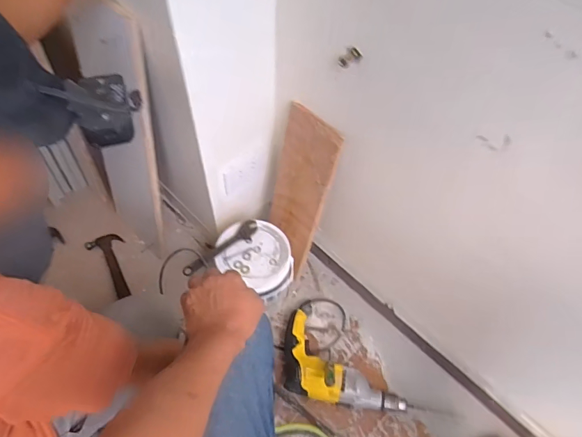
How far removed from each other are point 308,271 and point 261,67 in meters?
0.558

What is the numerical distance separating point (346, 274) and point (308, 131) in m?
0.430

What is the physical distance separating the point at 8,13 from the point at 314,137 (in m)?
0.508

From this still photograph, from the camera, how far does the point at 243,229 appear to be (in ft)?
3.071

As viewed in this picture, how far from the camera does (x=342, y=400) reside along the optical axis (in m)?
0.889

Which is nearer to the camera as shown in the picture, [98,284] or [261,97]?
[261,97]

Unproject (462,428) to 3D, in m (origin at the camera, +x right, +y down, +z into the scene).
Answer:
(0.396, 0.484, 0.926)

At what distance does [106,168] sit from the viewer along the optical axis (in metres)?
1.031

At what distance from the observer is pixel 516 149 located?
707 millimetres

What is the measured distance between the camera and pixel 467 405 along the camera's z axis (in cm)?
91.6

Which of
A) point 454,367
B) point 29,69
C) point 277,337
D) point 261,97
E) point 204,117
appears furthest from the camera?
point 277,337

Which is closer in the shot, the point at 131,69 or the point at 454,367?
the point at 131,69

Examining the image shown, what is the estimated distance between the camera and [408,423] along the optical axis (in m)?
0.918

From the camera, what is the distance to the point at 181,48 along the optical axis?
61.0 cm

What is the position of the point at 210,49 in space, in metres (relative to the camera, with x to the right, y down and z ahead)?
(-0.132, -0.279, 0.662)

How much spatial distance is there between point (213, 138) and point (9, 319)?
0.485 meters

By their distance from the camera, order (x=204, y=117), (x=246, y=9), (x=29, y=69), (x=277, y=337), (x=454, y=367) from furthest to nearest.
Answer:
(x=277, y=337), (x=454, y=367), (x=204, y=117), (x=246, y=9), (x=29, y=69)

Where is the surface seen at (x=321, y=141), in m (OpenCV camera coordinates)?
(0.060, -0.152, 0.794)

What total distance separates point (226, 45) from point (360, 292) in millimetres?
676

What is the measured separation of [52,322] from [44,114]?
0.738 ft

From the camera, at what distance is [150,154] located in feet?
2.738

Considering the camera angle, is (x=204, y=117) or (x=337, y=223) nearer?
(x=204, y=117)

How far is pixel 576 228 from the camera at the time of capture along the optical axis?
666 millimetres
